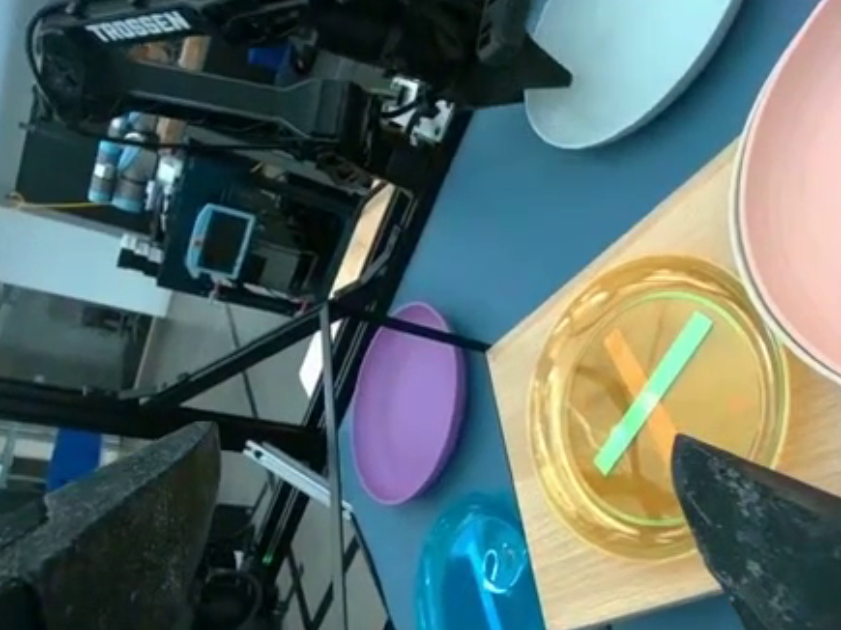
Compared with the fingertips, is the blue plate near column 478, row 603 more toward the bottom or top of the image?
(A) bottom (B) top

A

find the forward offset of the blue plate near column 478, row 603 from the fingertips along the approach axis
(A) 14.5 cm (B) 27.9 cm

B

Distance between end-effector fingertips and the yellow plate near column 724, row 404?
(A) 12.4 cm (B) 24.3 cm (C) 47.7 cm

B

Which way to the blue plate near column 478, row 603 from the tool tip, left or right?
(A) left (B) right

B

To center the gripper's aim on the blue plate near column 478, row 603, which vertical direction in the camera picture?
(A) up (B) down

B

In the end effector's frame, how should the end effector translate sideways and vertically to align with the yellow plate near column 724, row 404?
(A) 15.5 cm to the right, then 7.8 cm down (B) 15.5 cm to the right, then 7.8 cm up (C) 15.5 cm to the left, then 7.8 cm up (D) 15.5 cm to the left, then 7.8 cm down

A

